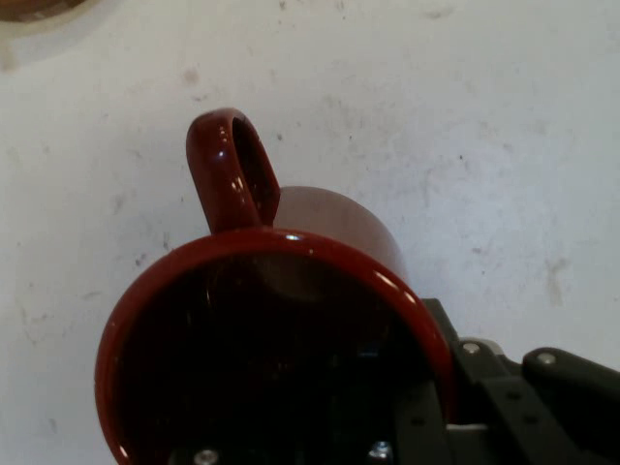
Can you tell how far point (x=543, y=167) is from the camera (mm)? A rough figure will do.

Close to 272mm.

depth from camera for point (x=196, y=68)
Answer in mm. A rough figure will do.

Looks like 313mm.

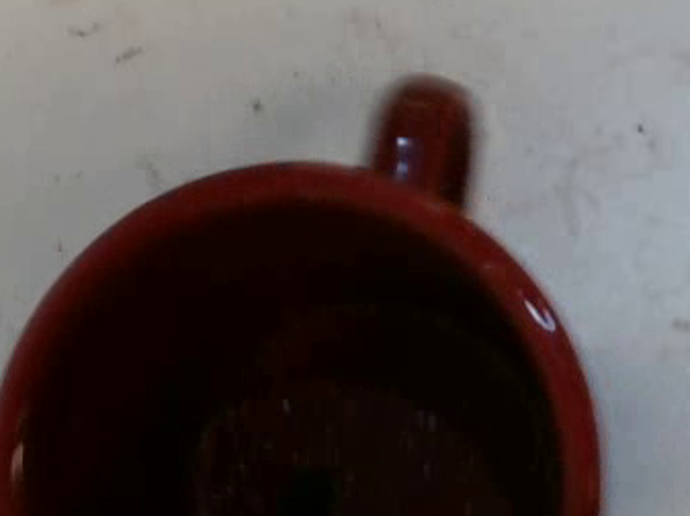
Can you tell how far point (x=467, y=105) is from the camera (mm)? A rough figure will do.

Close to 282mm.

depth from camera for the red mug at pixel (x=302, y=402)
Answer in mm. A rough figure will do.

Looks like 252mm.

